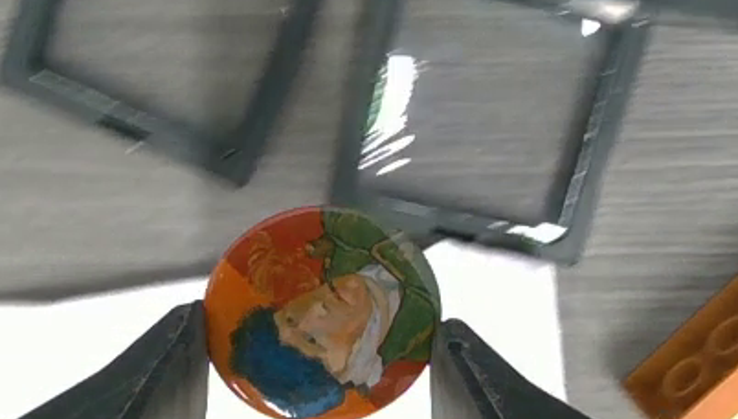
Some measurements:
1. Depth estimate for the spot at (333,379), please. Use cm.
14.0 centimeters
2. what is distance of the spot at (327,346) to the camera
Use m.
0.140 meters
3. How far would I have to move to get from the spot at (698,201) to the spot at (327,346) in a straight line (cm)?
13.0 centimeters
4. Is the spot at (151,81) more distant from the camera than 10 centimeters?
Yep
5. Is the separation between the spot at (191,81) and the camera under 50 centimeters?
Yep
